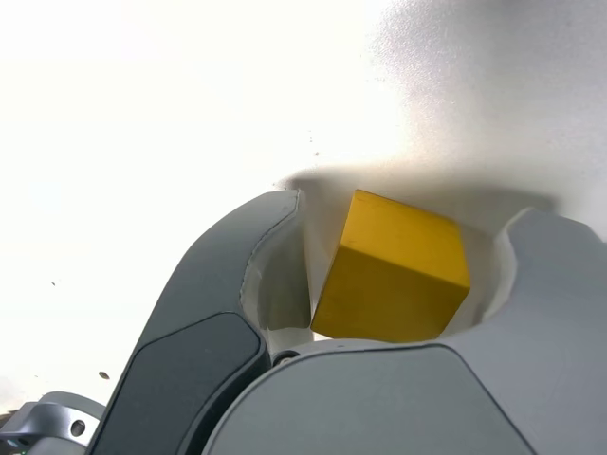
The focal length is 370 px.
Q: I want to know how far point [550, 152] is from the yellow cube seen at [395, 271]. In centimeters, please. Reply in plain English. If it isn't there, say N/A.
A: 6.5 centimetres or so.
